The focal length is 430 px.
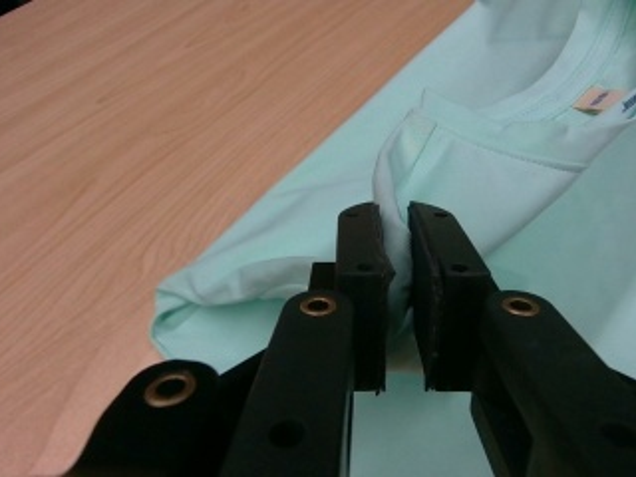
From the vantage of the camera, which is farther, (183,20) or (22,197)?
(183,20)

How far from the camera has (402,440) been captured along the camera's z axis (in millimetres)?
162

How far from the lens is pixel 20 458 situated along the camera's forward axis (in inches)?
7.27

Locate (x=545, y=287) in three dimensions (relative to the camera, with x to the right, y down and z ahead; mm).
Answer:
(88, 19, 159)

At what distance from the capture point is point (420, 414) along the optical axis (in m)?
0.166

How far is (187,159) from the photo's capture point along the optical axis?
0.870 feet

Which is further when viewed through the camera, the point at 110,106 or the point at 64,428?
the point at 110,106

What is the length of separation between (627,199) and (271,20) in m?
0.279

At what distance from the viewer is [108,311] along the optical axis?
0.216 metres

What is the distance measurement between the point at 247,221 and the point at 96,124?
14.4 centimetres

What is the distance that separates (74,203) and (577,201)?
265 mm

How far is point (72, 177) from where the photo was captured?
0.273m

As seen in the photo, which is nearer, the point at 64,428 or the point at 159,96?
the point at 64,428

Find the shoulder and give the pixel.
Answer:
(400, 225)

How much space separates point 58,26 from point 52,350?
0.983ft

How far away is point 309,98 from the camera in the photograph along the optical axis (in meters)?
0.280

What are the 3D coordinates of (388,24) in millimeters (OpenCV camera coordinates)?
(52, -156, 311)

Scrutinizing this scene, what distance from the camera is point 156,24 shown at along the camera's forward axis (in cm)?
35.9
